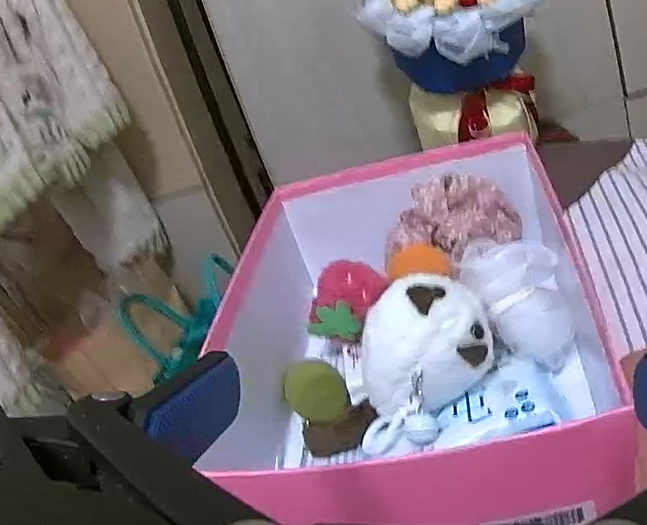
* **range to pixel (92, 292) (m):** 1.227
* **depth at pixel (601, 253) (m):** 0.457
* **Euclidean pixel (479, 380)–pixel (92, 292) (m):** 1.035
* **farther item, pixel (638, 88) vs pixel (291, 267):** pixel (638, 88)
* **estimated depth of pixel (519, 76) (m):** 0.863
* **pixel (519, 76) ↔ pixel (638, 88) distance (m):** 0.369
